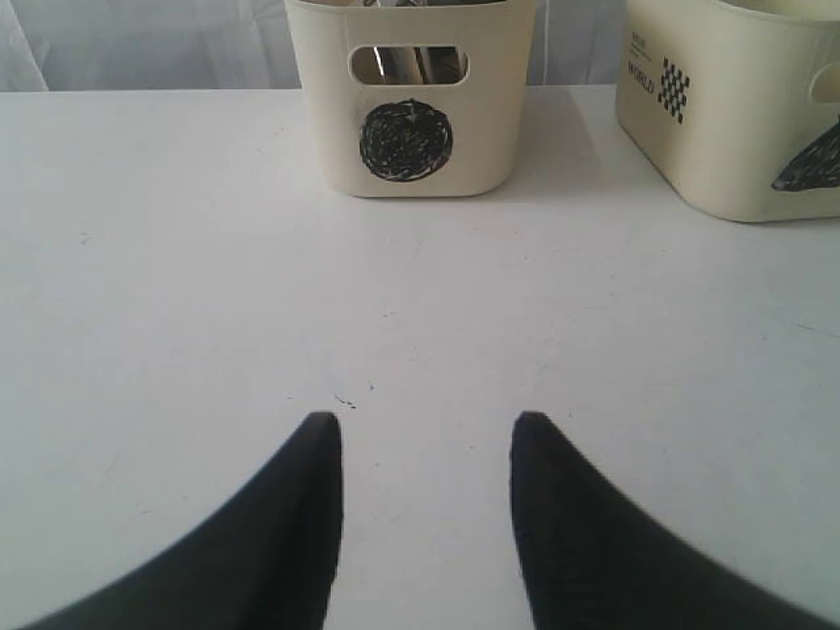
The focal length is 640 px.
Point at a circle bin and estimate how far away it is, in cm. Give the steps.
Pixel: (391, 141)
Edges: (305, 98), (523, 98)
Size in pixels = 523 - 305 = 218 px
Real size ≈ 15.6 cm
Distance = focal length × real size / size in pixels = 640 × 15.6 / 218 = 45.8 cm
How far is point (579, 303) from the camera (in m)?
0.395
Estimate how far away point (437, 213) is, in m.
0.486
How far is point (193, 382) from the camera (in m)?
0.347
